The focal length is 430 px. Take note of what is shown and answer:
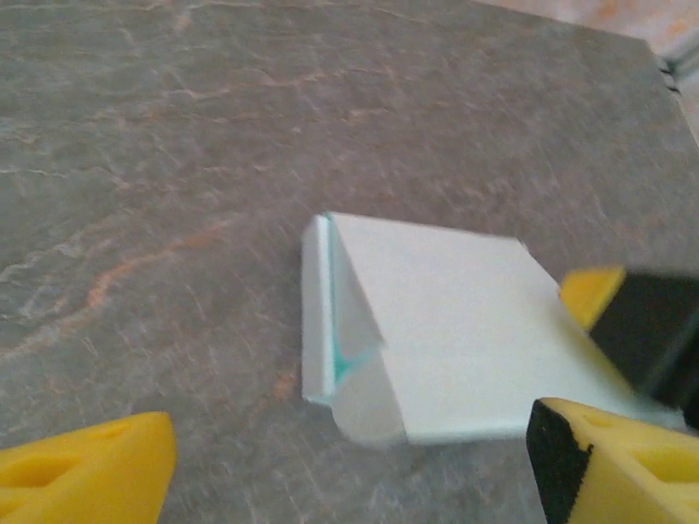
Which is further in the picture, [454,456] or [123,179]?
[454,456]

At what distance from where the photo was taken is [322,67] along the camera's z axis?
1.108 ft

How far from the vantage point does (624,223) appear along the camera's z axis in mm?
425

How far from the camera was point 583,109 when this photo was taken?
46.2 cm

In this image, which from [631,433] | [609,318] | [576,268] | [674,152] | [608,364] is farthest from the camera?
[674,152]

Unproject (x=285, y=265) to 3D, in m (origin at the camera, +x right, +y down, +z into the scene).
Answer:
(-0.037, 0.002, 0.274)

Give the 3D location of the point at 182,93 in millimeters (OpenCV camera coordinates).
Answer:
(-107, -113, 284)

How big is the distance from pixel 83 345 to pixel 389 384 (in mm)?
160

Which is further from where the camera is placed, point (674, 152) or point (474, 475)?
point (674, 152)

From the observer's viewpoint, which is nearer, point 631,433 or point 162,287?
point 631,433

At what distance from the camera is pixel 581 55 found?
49.4 centimetres

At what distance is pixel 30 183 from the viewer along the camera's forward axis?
23.2cm

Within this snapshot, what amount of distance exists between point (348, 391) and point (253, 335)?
0.269 feet

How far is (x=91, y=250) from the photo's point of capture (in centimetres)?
23.4

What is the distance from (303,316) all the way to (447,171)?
177 millimetres

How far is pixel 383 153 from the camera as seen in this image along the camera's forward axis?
13.16 inches

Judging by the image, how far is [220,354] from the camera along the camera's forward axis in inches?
9.56

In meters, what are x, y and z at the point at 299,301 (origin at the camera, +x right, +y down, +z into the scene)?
(-0.028, 0.024, 0.271)

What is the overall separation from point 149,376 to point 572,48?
548mm

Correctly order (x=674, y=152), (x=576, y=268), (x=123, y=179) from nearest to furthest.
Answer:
(x=123, y=179) < (x=576, y=268) < (x=674, y=152)

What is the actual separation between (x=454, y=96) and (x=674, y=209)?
0.954 feet

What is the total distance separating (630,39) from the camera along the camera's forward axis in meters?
0.553

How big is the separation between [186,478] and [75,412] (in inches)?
2.51
